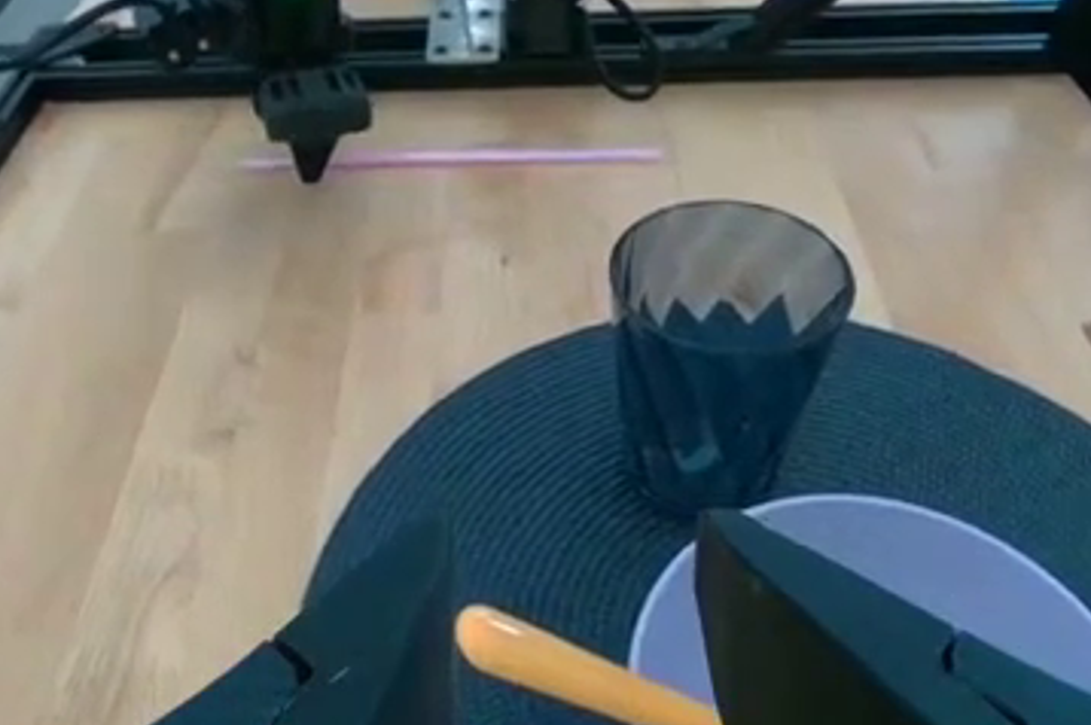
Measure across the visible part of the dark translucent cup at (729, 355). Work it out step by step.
True size ≈ 7.7 cm
Edge pixels: (616, 363), (829, 349)
Size in pixels = sqrt((829 - 616)^2 + (363 - 349)^2) = 213 px
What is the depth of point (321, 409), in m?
0.48
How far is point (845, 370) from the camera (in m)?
0.47
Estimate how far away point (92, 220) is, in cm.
59.8
